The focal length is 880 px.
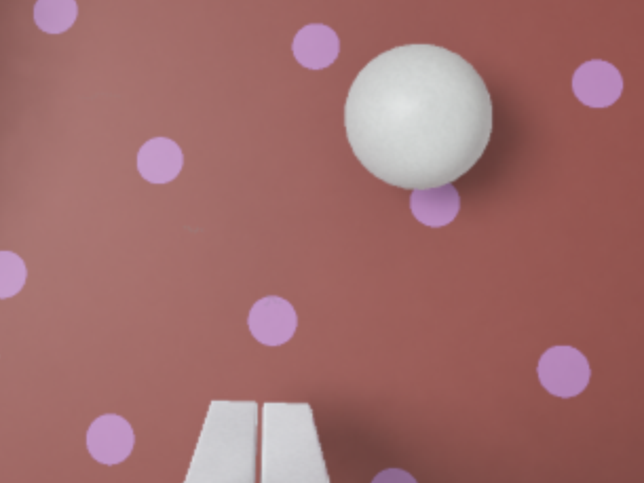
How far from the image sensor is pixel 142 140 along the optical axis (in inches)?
7.22

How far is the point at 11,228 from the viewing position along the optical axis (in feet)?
0.60

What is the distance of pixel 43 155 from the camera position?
0.604 feet

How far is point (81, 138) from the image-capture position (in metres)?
0.18

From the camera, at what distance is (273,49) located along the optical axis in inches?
7.20

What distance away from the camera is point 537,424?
0.588ft

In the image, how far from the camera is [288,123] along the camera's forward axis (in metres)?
0.18

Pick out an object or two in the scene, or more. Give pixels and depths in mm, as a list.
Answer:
- ball [419,117]: 154 mm

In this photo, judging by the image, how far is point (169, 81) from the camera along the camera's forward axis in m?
0.18
